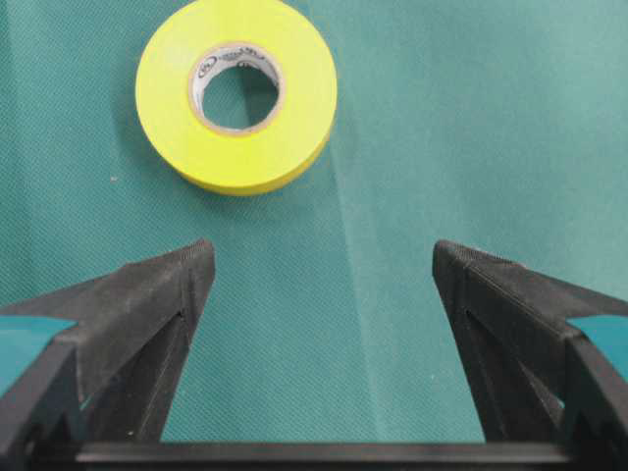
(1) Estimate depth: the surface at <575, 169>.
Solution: Close to 0.245 metres.
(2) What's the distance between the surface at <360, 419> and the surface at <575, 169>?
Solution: I'd say 0.128 metres.
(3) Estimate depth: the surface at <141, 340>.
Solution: Approximately 0.121 metres.
